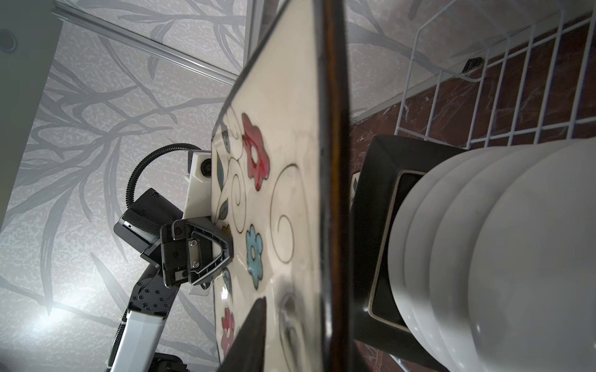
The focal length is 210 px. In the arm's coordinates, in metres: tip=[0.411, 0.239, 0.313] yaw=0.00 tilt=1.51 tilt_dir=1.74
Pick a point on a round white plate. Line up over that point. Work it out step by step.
Round white plate: at (532, 269)
Spot straight below the gripper: (288, 307)
Gap right in the image ≈ 0.044 m
Gap up in the image ≈ 0.021 m
Image right, in the arm's axes = (cos(yaw), sin(yaw)) = (cos(0.00), sin(0.00)) = (1.000, 0.000)
Image up, in the arm's axes = (-sin(yaw), cos(yaw)) = (0.000, 1.000)
Move = gap right * image right + gap up * image up = 0.044 * (1.000, 0.000) + 0.021 * (0.000, 1.000) = (0.044, 0.021) m
Target = tip + move = (0.411, 0.239) + (0.044, 0.021) = (0.455, 0.260) m
Distance to move = sqrt(0.044^2 + 0.021^2) = 0.049 m
Already lined up (within 0.02 m)? 0.049 >= 0.02, so no
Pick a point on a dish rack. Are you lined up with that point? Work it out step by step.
Dish rack: at (489, 126)
Spot straight below the gripper: (288, 307)
Gap right in the image ≈ 0.092 m
Gap up in the image ≈ 0.253 m
Image right, in the arm's axes = (cos(yaw), sin(yaw)) = (cos(0.00), sin(0.00)) = (1.000, 0.000)
Image up, in the arm's axes = (-sin(yaw), cos(yaw)) = (0.000, 1.000)
Move = gap right * image right + gap up * image up = 0.092 * (1.000, 0.000) + 0.253 * (0.000, 1.000) = (0.092, 0.253) m
Target = tip + move = (0.411, 0.239) + (0.092, 0.253) = (0.503, 0.492) m
Distance to move = sqrt(0.092^2 + 0.253^2) = 0.269 m
Lined up (within 0.02 m)? 0.269 >= 0.02, so no
